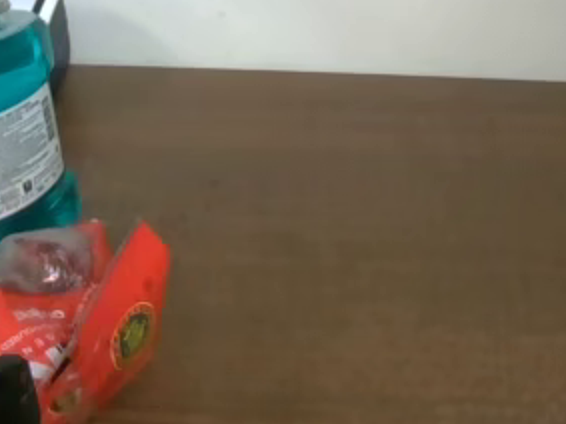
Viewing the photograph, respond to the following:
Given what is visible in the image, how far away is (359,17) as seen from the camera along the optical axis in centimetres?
58.2

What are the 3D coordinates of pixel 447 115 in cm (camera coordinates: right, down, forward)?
(14.1, -8.3, 54.1)

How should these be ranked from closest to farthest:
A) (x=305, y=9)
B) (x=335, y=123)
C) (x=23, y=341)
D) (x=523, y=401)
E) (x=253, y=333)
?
(x=23, y=341) → (x=523, y=401) → (x=253, y=333) → (x=335, y=123) → (x=305, y=9)

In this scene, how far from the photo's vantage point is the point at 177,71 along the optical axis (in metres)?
0.618

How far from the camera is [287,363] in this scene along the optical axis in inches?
12.66

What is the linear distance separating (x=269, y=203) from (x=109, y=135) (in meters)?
0.156

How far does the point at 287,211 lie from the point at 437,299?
0.119m

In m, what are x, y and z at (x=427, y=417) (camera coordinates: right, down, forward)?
(0.065, 0.091, 0.294)

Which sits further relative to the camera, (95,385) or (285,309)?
(285,309)

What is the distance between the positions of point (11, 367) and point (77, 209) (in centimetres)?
32.9

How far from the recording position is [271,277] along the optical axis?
0.373 m

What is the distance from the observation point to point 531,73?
0.600 m

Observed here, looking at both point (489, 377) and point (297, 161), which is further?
point (297, 161)

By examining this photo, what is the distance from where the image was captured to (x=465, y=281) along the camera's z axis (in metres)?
0.368

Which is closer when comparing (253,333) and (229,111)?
(253,333)

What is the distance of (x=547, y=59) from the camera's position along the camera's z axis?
0.590 metres

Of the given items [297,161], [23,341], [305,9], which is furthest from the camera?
[305,9]

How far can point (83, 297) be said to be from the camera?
11.67 inches

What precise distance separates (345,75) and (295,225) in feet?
0.807

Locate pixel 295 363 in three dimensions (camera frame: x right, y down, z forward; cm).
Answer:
(0.7, 7.2, 32.2)

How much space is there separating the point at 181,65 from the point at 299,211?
265 millimetres

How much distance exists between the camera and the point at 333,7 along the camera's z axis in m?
0.578

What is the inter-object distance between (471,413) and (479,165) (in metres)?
0.228
